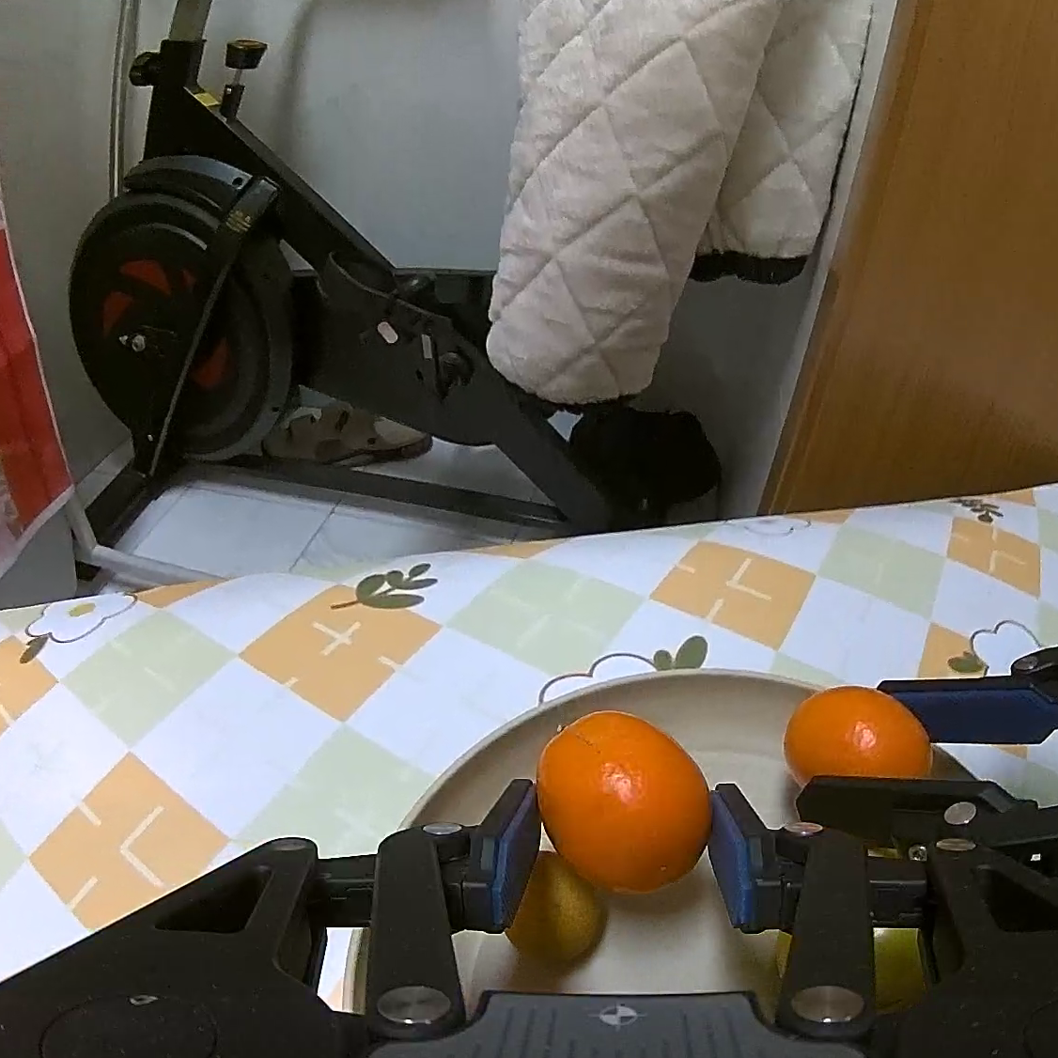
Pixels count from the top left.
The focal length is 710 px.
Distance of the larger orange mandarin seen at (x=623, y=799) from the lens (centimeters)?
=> 13.8 centimeters
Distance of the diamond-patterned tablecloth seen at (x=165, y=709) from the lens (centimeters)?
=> 20.9 centimeters
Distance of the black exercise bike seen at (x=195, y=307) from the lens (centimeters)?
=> 76.0 centimeters
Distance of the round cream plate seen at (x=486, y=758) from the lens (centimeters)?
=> 18.6 centimeters
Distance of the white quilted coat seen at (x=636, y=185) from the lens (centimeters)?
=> 46.6 centimeters
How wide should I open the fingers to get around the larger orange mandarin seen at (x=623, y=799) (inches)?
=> 1.4 inches
